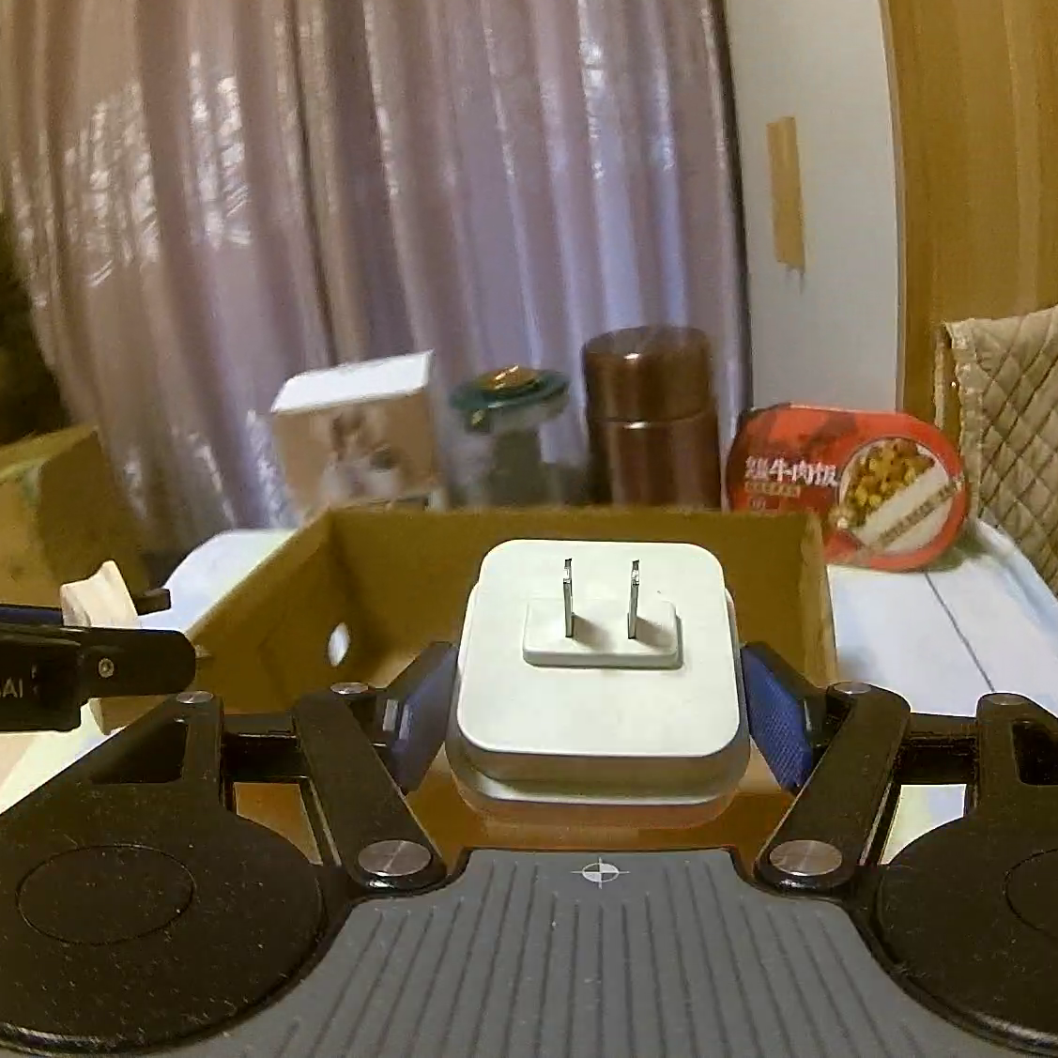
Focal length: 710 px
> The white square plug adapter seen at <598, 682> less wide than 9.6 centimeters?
yes
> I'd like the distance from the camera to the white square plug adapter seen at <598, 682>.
0.119 meters
